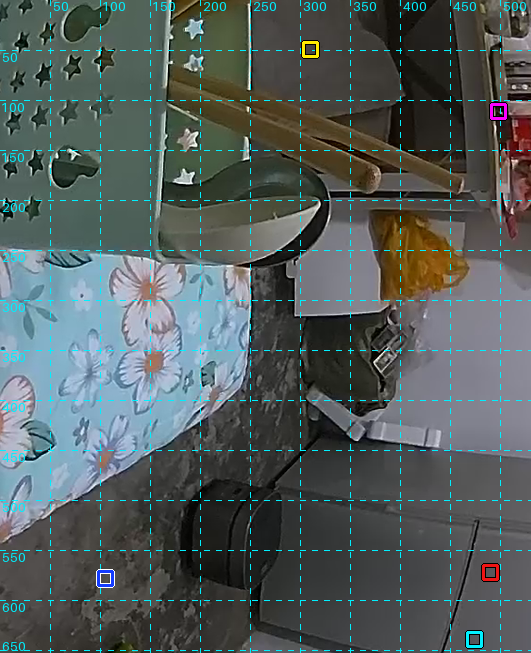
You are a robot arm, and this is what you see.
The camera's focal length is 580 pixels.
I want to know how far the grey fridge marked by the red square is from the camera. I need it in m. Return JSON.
{"value_m": 1.66}
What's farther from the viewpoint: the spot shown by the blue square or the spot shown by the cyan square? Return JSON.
{"value": "spot shown by the cyan square"}
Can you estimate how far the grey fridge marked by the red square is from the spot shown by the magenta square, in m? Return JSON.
{"value_m": 1.35}
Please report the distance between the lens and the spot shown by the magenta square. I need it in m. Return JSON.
{"value_m": 1.29}
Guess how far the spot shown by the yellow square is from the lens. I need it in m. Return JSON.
{"value_m": 1.43}
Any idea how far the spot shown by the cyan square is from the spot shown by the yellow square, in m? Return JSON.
{"value_m": 1.93}
